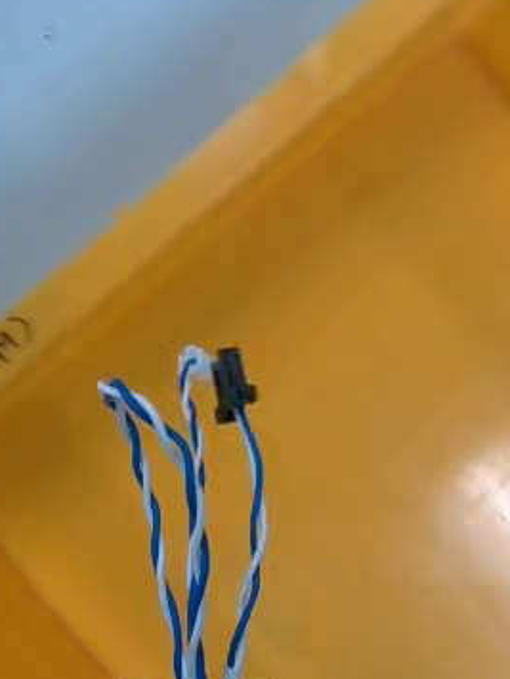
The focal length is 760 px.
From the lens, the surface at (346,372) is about 299 millimeters away.
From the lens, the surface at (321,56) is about 228 millimeters away.
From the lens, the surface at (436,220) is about 296 millimeters away.
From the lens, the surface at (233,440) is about 299 millimeters away.
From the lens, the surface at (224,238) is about 292 millimeters away.
